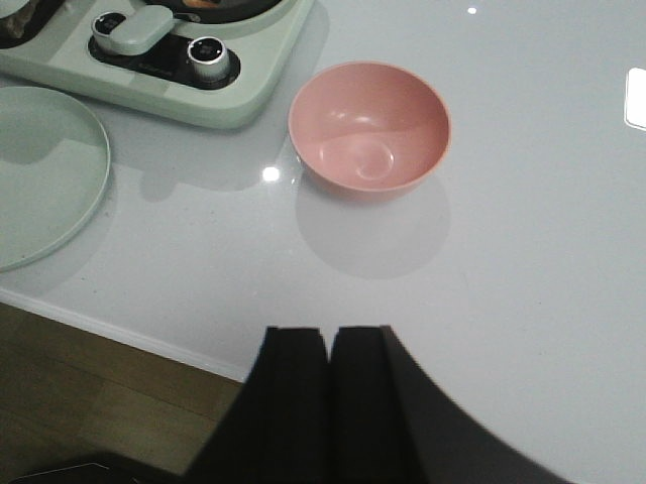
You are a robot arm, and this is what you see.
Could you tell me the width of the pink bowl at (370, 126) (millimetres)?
132mm
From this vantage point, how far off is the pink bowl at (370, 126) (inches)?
17.5in
